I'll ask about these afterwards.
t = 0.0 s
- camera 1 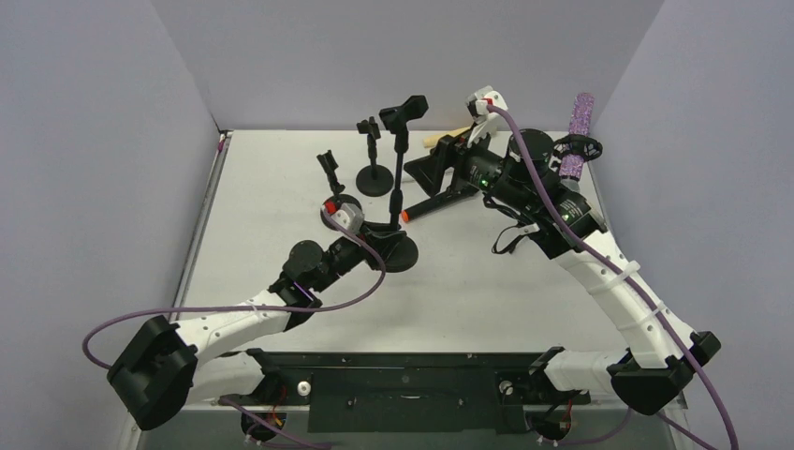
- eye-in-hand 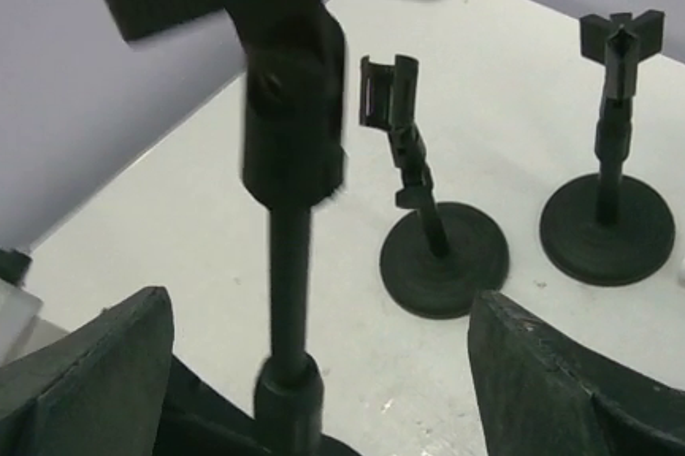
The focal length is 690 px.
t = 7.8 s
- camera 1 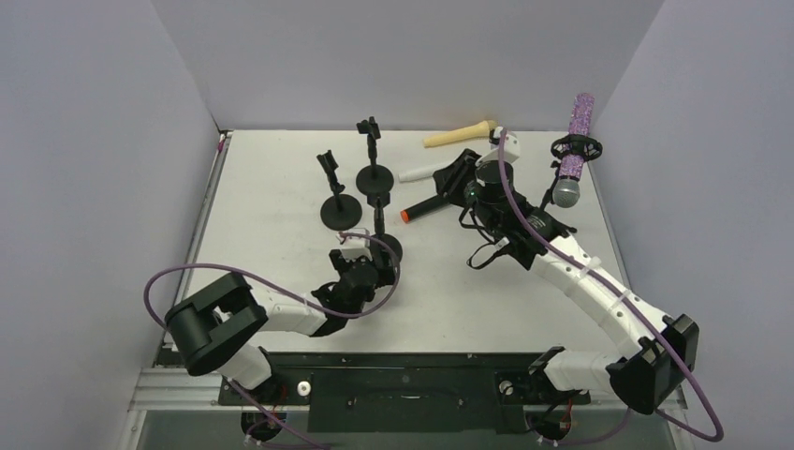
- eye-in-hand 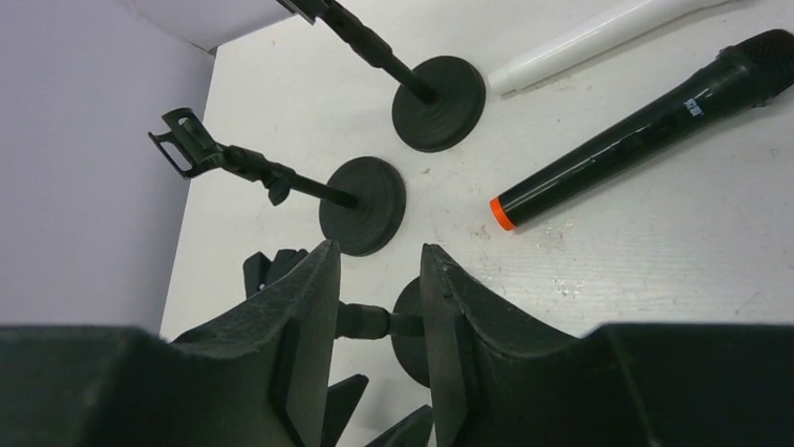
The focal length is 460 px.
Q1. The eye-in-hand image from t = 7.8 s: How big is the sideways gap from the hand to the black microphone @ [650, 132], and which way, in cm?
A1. Right by 20.3cm.

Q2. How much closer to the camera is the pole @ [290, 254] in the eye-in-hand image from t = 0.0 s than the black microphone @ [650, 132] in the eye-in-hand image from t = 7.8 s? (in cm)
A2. 16.0cm.

